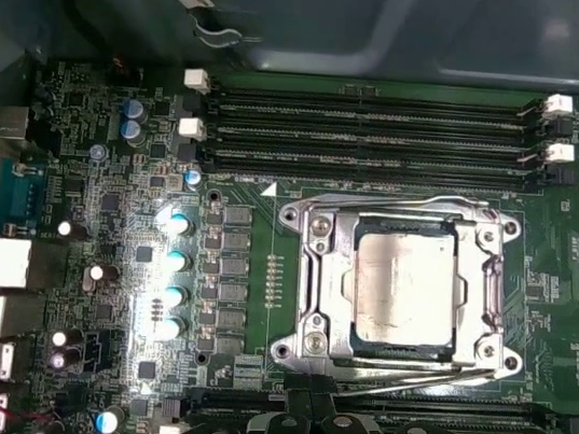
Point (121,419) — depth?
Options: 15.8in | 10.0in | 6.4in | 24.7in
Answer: 6.4in
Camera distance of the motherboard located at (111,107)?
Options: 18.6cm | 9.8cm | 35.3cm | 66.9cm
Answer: 18.6cm
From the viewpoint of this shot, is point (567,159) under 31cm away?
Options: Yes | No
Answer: Yes
